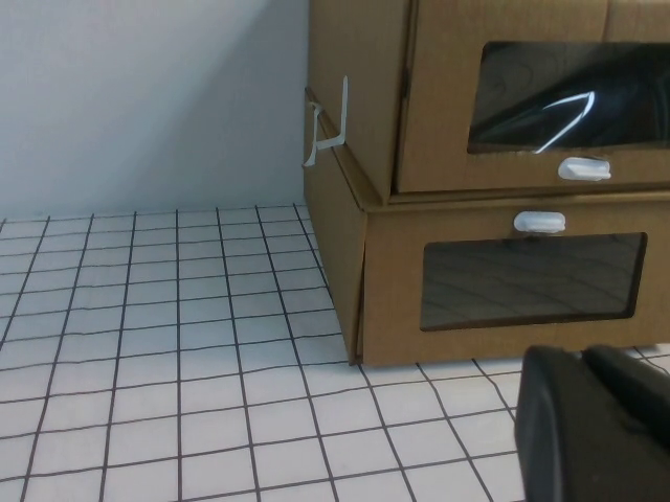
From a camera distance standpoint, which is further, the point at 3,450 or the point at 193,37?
the point at 193,37

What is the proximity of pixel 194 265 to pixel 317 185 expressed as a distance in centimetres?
14.4

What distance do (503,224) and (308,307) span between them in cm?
19.9

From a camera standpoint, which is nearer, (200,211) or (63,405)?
(63,405)

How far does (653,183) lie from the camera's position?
44.1 cm

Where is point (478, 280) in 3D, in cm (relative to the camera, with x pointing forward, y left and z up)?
(46.3, -10.3, -1.7)

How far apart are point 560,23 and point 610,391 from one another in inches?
13.18

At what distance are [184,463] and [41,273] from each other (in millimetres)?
294

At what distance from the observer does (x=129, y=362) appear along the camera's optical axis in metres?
0.49

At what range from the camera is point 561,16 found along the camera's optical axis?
0.38 meters

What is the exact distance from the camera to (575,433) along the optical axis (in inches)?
3.34

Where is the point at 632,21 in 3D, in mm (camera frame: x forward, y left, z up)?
(384, -177, 141)

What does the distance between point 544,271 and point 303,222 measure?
12.26 inches

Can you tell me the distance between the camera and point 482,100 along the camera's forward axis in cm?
39.6

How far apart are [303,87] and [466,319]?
0.35 m

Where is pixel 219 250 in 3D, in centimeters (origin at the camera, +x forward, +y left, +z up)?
(65.0, 12.0, 0.7)

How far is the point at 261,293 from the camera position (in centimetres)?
58.2

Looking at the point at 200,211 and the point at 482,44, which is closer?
the point at 482,44

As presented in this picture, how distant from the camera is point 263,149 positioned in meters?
0.72

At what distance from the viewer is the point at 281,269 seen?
2.031 ft

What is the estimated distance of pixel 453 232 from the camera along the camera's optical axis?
437 mm
